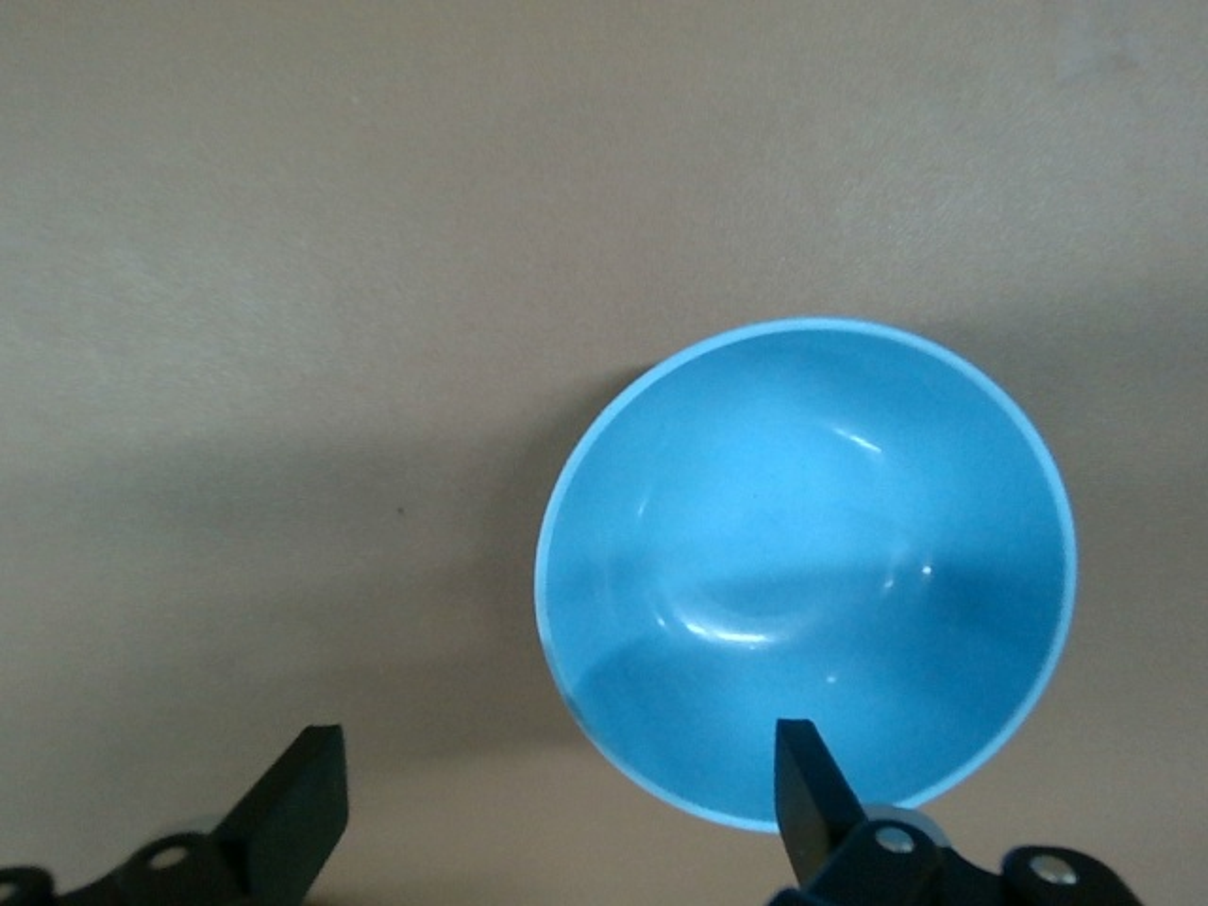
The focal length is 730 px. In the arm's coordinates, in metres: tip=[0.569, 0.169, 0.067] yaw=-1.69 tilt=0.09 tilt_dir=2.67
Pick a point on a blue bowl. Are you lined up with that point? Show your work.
Blue bowl: at (812, 523)
Where the gripper would land: (570, 699)
Offset right in the image: about 0.072 m
Offset up in the image: about 0.030 m
Image right, in the arm's axes = (cos(yaw), sin(yaw)) = (cos(-1.69), sin(-1.69)) = (-0.119, -0.993)
Image up, in the arm's axes = (-sin(yaw), cos(yaw)) = (0.993, -0.119)
Move = offset right * image right + offset up * image up = 0.072 * (-0.119, -0.993) + 0.030 * (0.993, -0.119) = (0.021, -0.075) m
Target = tip + move = (0.569, 0.169) + (0.021, -0.075) = (0.590, 0.094) m
Distance to move = sqrt(0.021^2 + (-0.075)^2) = 0.078 m
Lined up (within 0.02 m)? 0.078 >= 0.02, so no
